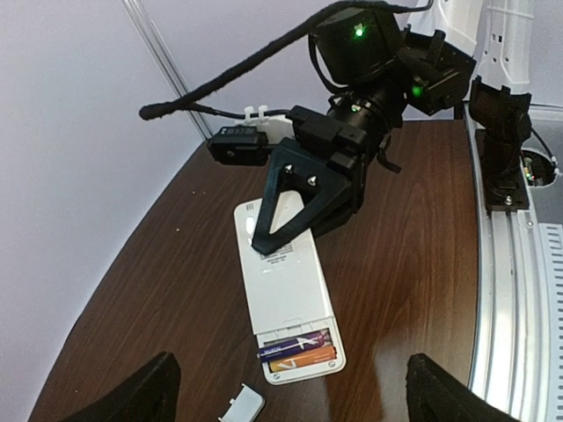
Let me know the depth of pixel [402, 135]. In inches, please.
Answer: about 21.2 inches
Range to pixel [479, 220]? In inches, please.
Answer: about 14.0 inches
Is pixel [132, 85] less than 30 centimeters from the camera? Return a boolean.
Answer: false
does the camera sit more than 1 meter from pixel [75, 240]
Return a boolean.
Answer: false
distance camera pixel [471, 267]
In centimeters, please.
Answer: about 31.8 centimeters
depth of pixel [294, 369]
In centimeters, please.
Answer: about 17.3 centimeters
